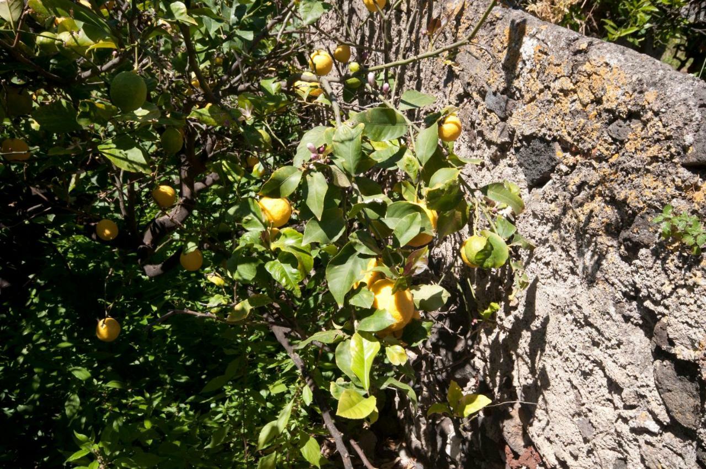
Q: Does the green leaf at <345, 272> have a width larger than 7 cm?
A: no
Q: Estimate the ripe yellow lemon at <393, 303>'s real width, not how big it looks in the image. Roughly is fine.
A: approximately 6 cm
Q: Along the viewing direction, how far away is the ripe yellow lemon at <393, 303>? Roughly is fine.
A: approximately 111 cm
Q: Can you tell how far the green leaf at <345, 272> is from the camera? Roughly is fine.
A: approximately 106 cm
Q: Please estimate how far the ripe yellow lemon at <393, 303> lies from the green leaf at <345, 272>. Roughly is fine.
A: approximately 10 cm
